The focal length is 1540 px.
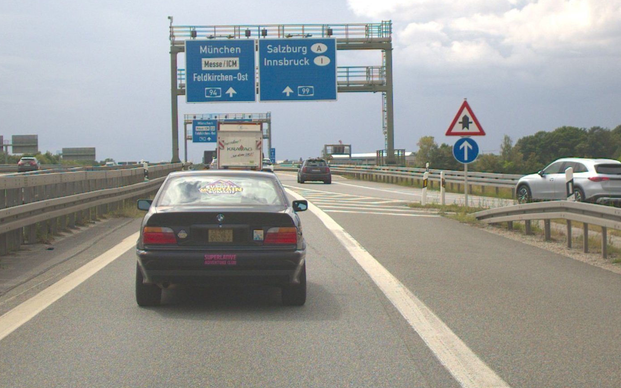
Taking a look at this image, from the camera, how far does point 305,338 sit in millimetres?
12691

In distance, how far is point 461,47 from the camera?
43822mm

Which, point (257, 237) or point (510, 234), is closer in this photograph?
point (257, 237)

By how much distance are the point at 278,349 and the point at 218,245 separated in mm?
2126

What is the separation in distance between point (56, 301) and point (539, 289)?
5.42 m

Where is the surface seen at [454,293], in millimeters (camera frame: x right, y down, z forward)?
(1561, 1067, 16764)

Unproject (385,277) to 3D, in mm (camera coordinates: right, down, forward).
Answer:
(918, 1011, 18925)

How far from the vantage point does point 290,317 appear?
14.3 meters

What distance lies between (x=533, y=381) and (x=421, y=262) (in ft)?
36.4

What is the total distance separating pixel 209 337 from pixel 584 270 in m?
8.79

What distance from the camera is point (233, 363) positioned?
11092mm

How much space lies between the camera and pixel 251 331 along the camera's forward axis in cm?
1323

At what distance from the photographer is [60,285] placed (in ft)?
58.0

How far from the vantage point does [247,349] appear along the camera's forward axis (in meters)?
12.1

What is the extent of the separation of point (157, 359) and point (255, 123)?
6241 cm

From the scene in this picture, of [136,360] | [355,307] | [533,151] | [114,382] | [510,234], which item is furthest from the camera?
[533,151]

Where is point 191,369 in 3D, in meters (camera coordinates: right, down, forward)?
(-0.84, 1.23, 10.85)

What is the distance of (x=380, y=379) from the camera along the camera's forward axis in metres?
10.5

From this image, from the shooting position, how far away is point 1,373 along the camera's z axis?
34.8 feet

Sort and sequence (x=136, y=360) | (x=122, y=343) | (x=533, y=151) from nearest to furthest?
1. (x=136, y=360)
2. (x=122, y=343)
3. (x=533, y=151)

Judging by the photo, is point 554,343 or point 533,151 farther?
point 533,151

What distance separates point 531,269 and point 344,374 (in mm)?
10080

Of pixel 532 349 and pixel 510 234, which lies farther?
pixel 510 234
